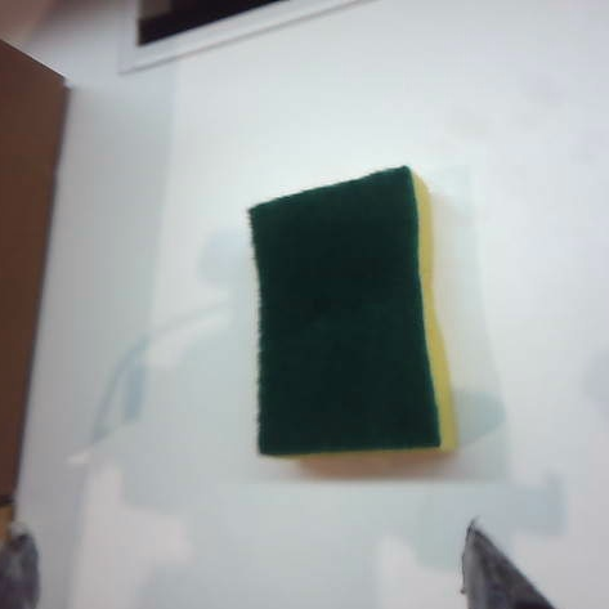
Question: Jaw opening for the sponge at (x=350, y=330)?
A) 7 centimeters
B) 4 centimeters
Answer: A

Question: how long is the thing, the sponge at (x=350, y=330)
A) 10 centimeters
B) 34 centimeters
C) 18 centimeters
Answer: A

